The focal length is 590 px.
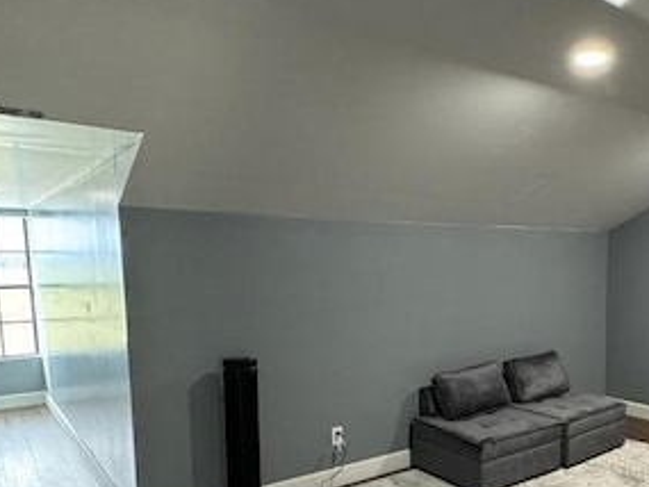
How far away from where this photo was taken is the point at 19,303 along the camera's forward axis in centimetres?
756

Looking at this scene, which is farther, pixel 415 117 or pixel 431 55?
pixel 415 117

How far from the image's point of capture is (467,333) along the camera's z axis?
4.44m

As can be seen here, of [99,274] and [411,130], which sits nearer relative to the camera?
[411,130]

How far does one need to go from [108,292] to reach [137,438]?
36.6 inches

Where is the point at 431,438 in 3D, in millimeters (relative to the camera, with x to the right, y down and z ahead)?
(756, 1371, 3923)

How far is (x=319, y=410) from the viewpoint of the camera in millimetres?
3862

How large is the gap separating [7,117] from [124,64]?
77 cm

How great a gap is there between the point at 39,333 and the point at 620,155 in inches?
244

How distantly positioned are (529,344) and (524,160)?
5.97 feet

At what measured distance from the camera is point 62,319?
5682 mm

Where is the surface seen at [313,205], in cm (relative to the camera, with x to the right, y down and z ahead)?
(-2, -20, 377)

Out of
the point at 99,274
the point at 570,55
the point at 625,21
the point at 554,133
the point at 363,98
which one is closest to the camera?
the point at 625,21

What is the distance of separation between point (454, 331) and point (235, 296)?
5.43 feet

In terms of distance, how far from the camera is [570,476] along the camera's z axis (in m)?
3.62

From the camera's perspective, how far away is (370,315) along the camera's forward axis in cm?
407

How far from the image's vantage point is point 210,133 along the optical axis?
3.04m

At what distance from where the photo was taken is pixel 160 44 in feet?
8.12

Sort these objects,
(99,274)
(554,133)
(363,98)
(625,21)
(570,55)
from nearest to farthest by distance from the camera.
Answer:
(625,21)
(570,55)
(363,98)
(554,133)
(99,274)

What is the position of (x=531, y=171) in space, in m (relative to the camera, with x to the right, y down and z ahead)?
(1.43, -0.49, 3.88)

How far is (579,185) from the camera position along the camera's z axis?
4.23 meters

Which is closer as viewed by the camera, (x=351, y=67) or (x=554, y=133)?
(x=351, y=67)

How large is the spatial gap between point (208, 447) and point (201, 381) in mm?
389
